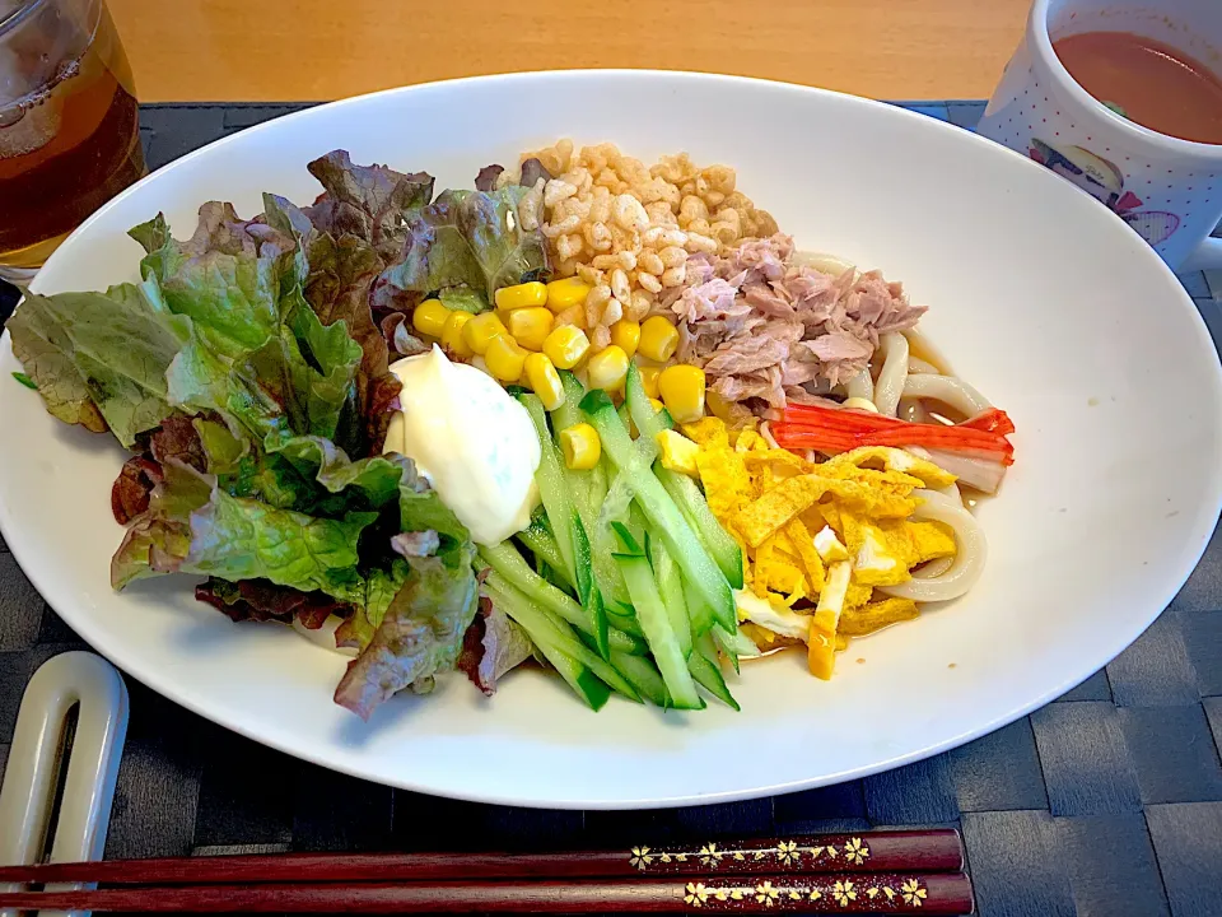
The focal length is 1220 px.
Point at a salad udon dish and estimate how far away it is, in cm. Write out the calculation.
Position in the image: (527, 424)
Opposite edges: (23, 378), (1001, 478)
Span in pixels = sqrt((1001 - 23)^2 + (478 - 378)^2) = 983 px
Physical span ≈ 22.1 cm
Depth = focal length * physical span / span in pixels = 1220 * 22.1 / 983 = 27.4 cm
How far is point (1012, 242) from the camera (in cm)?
31.3
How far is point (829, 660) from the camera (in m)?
0.265
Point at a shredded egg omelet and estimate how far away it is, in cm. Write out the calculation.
Position in the image: (819, 536)
Opposite edges: (684, 432), (915, 605)
Span in pixels = sqrt((915 - 684)^2 + (605 - 432)^2) = 289 px
Physical span ≈ 6.6 cm
Depth = focal length * physical span / span in pixels = 1220 * 6.6 / 289 = 27.9 cm
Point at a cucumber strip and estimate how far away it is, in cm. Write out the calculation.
Position in the image: (564, 517)
Opposite edges: (528, 395), (605, 657)
Span in pixels = sqrt((605 - 528)^2 + (657 - 395)^2) = 273 px
Physical span ≈ 6.1 cm
Depth = focal length * physical span / span in pixels = 1220 * 6.1 / 273 = 27.3 cm
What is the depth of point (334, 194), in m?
0.292
